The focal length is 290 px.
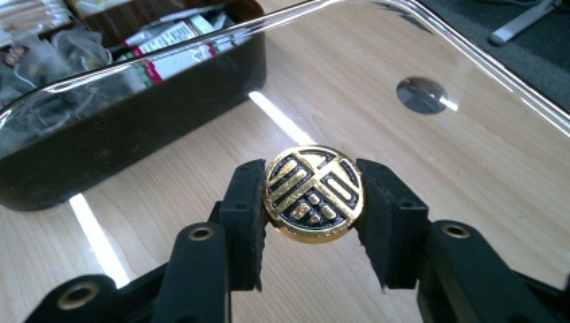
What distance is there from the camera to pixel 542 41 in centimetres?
136.1

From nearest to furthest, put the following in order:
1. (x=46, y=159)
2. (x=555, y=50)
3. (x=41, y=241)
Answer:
1. (x=46, y=159)
2. (x=41, y=241)
3. (x=555, y=50)

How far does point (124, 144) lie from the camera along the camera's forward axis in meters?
0.219

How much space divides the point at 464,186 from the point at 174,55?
258 millimetres

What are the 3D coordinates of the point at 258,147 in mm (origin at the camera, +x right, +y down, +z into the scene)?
(-22, -12, 251)

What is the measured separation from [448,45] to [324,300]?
0.991ft

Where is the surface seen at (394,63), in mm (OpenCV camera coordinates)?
(116, -103, 308)

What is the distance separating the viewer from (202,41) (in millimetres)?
241

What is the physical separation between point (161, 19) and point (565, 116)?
382 millimetres

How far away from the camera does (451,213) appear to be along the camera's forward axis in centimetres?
22.4

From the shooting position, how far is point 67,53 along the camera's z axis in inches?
8.86

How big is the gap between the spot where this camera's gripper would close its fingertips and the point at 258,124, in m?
0.160

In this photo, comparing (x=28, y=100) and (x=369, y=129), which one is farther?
(x=369, y=129)

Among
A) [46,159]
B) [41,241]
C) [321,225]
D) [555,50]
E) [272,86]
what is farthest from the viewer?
[555,50]

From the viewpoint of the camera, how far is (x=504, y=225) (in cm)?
22.0

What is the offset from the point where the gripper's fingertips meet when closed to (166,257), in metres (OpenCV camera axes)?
(-0.092, 0.061, 0.092)

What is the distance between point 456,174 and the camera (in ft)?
0.794

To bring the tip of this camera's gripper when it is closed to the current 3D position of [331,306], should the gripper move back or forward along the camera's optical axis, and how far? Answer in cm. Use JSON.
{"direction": "forward", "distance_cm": 7.8}

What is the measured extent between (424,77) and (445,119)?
0.179ft

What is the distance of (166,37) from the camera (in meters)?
0.243

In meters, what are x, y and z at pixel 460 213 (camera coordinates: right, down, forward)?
(0.136, 0.040, 0.224)

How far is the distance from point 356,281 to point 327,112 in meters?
0.148

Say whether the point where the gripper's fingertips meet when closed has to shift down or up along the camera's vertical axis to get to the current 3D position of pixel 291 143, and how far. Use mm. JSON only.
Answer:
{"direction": "up", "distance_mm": 22}

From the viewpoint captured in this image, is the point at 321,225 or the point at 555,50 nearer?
the point at 321,225

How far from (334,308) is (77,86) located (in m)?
0.236

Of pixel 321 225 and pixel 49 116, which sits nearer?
pixel 321 225

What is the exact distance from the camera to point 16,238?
0.209 meters
